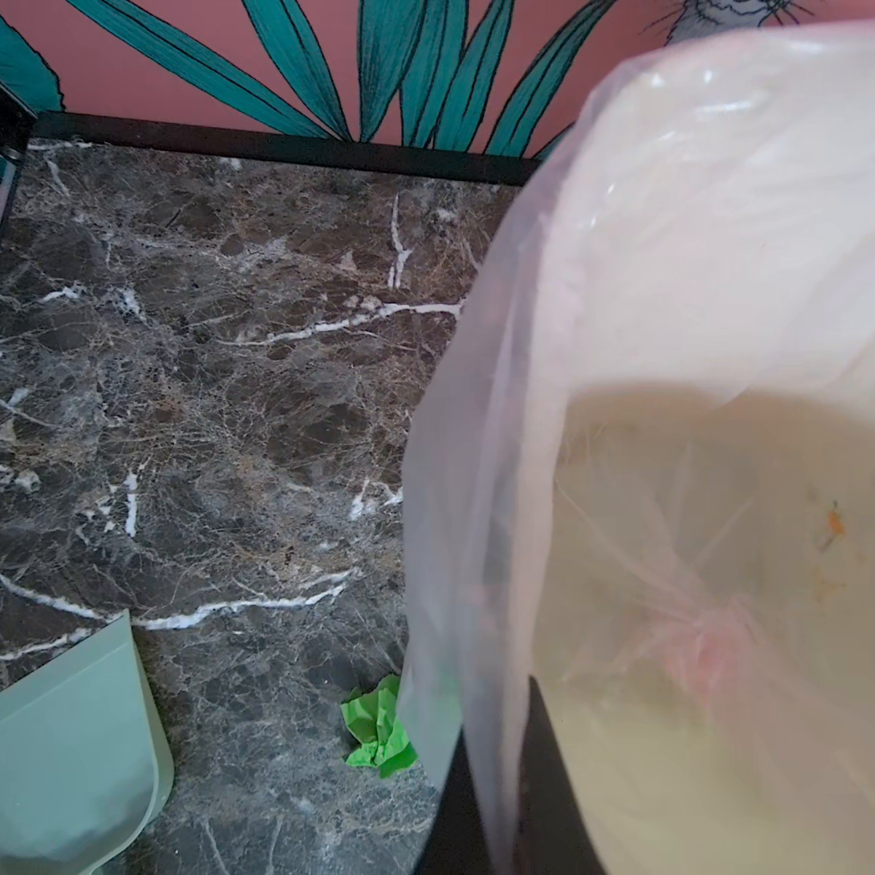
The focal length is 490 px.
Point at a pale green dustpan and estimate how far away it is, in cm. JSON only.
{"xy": [49, 773], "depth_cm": 29.7}
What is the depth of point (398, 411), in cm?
34.6
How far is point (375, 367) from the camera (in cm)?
35.2
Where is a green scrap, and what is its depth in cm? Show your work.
Pixel: (385, 752)
Edge pixels: (366, 694), (385, 777)
Size in the image = sqrt((385 - 366)**2 + (777 - 694)**2) = 85 px
Real size ~ 5.0 cm
Depth = focal length * real size / size in the image = 490 * 5.0 / 85 = 28.8 cm
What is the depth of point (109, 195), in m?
0.370
